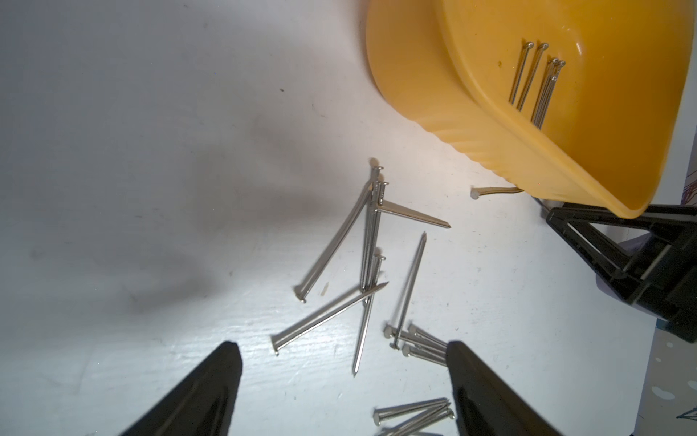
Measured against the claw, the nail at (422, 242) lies right.
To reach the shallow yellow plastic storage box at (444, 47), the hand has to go right.
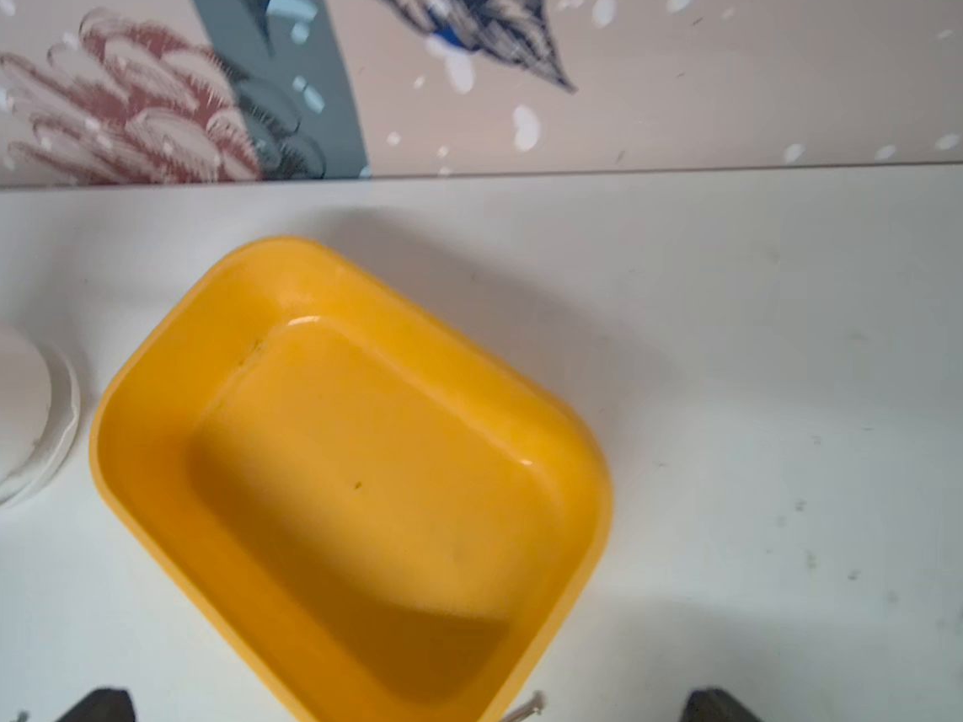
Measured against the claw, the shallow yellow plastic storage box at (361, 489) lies left.
